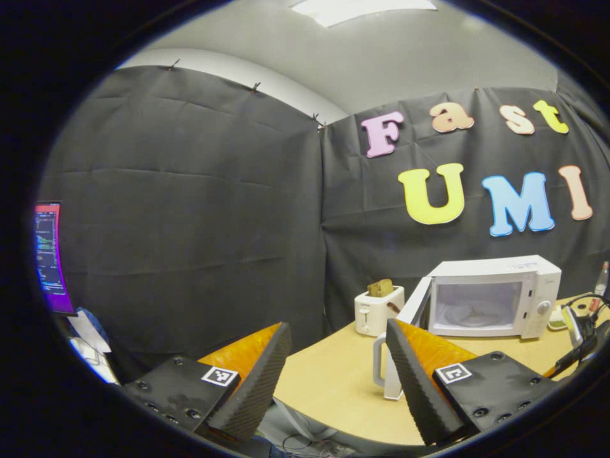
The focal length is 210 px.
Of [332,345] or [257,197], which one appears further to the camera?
[257,197]

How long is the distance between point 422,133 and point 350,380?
1.33 m

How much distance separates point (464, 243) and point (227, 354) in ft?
3.26

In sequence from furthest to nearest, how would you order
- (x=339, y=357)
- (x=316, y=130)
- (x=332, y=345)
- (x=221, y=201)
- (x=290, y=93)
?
(x=290, y=93) → (x=316, y=130) → (x=221, y=201) → (x=332, y=345) → (x=339, y=357)

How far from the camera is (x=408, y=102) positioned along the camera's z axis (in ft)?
3.26

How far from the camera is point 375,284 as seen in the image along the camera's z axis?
0.70 meters

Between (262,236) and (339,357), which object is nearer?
(339,357)

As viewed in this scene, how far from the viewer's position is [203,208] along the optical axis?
2.458ft

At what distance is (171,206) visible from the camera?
66.0 centimetres

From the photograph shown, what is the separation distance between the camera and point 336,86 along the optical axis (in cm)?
214.5

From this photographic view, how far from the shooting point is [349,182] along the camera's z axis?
1.16 metres

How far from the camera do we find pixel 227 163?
0.85 m

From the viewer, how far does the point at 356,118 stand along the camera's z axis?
1.27 meters

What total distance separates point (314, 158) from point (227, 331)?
4.049 feet

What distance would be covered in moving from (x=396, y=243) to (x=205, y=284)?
893mm

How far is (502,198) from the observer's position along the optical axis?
59.2cm

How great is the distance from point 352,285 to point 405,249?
0.37 metres

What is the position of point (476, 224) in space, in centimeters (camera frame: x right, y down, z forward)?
(77.2, -2.6, 68.4)

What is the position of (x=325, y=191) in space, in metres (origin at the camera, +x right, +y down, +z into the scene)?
(0.120, -0.262, 1.233)

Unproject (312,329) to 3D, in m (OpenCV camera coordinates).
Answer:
(0.024, 0.619, 0.988)

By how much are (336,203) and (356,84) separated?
88.20 inches

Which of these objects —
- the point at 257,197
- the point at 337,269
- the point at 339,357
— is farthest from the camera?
the point at 337,269
